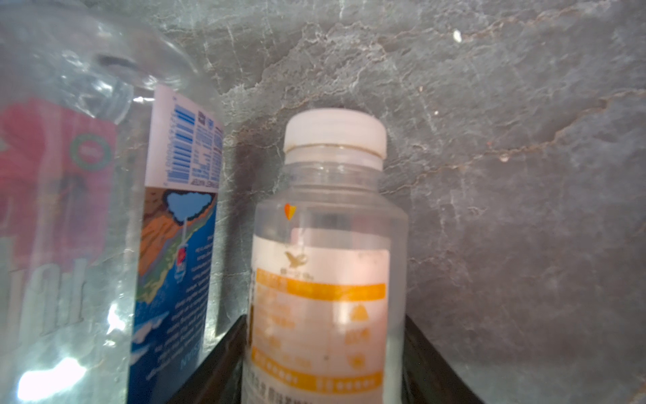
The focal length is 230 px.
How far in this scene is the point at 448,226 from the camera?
4.59 inches

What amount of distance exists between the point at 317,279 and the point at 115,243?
12.7 cm

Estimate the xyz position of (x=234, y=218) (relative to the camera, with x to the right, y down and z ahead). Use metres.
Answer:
(-0.045, 0.011, 0.121)

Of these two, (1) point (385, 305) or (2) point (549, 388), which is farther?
(2) point (549, 388)

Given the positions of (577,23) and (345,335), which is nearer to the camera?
(345,335)

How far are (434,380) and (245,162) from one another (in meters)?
0.114

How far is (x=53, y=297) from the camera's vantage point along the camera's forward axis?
0.100 meters

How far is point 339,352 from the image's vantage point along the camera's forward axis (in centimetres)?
6.0

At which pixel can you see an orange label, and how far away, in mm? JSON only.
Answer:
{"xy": [328, 266], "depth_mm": 61}

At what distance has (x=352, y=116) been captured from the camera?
7.3cm

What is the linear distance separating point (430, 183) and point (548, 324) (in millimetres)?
87

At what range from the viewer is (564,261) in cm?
11.3

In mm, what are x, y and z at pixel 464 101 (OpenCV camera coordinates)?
(76, -46, 118)

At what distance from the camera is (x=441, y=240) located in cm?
11.6

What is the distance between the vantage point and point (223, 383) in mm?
71

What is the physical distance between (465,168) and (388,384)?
0.325 ft

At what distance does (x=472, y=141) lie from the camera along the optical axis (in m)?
0.118
